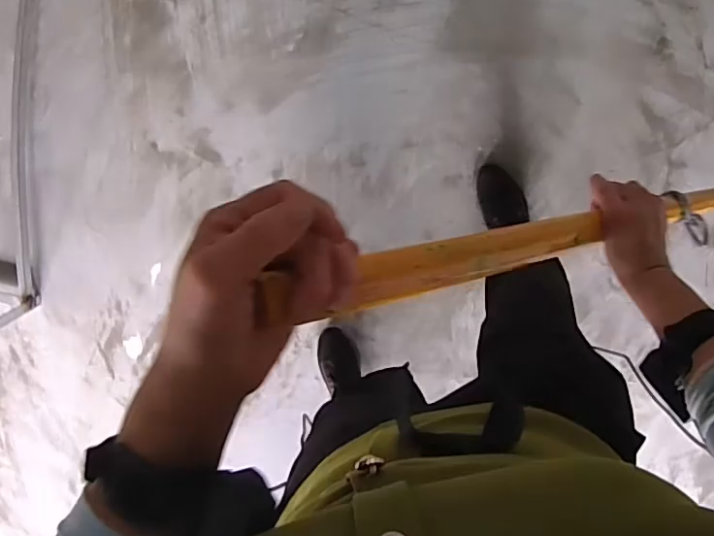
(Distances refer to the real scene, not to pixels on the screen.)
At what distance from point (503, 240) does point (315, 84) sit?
0.816m

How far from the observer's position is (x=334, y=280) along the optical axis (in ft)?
0.932

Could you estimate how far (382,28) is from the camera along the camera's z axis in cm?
105.7

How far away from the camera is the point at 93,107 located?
1.185 meters

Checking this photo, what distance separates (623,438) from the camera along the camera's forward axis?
19.22 inches

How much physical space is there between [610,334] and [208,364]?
39.93 inches

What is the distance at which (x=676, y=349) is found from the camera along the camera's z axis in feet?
1.319

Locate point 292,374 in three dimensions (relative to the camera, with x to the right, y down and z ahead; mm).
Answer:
(-145, 235, 1307)

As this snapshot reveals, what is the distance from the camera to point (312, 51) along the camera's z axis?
1093mm

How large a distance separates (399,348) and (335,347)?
0.130 meters

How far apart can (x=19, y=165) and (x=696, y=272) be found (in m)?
1.510

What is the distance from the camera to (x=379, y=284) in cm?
31.6

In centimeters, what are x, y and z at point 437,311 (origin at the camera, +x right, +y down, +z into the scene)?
(16.3, 8.9, 121.2)

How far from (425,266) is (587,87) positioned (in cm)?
87.0

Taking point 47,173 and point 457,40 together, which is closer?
point 457,40

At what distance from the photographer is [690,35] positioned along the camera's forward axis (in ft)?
3.181

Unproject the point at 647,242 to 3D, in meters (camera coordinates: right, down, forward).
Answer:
(0.229, -0.019, 0.434)

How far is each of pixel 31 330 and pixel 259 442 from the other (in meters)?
0.669

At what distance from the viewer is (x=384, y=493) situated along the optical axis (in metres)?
0.248
